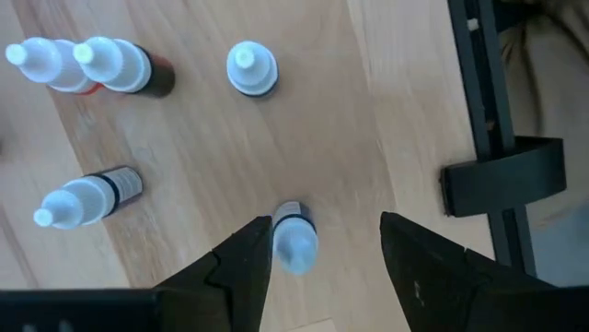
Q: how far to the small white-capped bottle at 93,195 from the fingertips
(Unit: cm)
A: ~8.6 centimetres
